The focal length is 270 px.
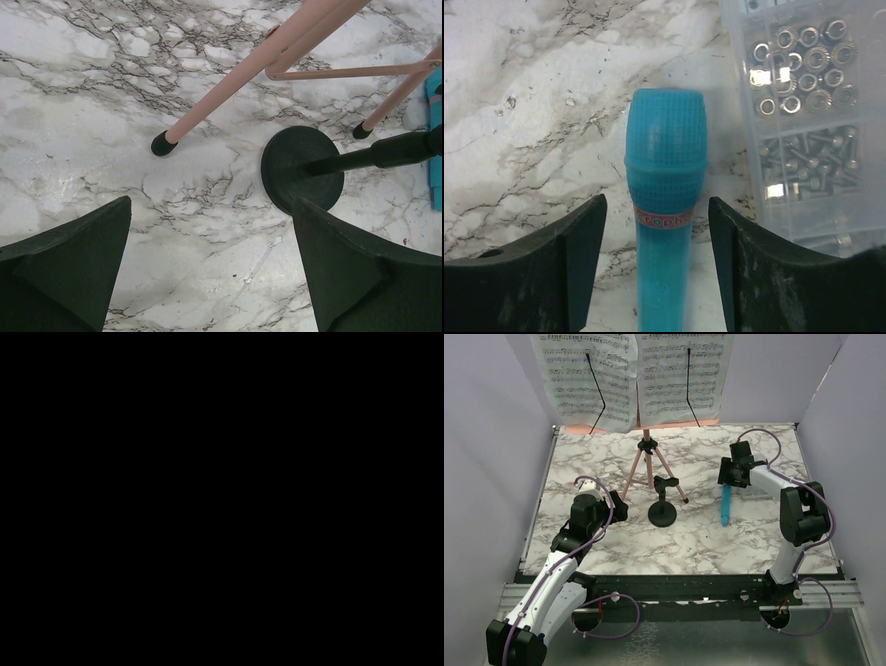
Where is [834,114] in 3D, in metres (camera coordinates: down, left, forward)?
(-0.029, -0.092, 0.146)

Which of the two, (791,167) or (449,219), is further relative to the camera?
(449,219)

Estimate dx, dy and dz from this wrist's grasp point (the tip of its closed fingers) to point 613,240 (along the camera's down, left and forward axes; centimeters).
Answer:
(3.3, 3.2, 4.7)

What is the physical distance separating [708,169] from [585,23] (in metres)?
0.114

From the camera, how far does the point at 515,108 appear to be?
17.8cm

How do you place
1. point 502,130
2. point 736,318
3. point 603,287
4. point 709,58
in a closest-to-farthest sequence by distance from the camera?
point 736,318, point 709,58, point 502,130, point 603,287

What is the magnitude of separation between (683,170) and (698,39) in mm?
78

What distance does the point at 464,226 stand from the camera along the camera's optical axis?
210 mm

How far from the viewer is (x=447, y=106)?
0.184 meters

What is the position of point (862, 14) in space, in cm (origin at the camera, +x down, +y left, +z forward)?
(-7.8, -9.9, 13.5)

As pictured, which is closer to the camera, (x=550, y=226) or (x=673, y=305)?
(x=550, y=226)

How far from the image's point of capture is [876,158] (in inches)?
5.85

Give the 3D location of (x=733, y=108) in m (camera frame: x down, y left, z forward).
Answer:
(-0.035, -0.039, 0.161)

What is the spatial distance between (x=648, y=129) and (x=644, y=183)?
0.027 m

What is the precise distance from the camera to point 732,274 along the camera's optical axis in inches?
3.88

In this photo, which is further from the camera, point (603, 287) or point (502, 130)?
point (603, 287)

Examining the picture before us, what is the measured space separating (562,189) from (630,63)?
97 millimetres

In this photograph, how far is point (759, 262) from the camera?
0.230 ft

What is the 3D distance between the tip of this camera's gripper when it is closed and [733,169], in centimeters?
5.5

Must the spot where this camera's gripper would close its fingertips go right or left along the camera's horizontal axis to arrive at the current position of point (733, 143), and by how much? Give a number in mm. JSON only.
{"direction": "right", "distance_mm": 47}

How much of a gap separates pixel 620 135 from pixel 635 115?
0.045 m

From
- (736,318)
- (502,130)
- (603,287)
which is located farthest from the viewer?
(603,287)

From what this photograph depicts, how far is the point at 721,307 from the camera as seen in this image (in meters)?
0.200

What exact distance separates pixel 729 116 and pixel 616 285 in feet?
0.490

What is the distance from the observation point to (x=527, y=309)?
69 millimetres

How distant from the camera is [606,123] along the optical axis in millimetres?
173

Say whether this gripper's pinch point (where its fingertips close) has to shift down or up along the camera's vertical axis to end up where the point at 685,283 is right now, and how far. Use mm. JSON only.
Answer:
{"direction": "down", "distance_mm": 52}
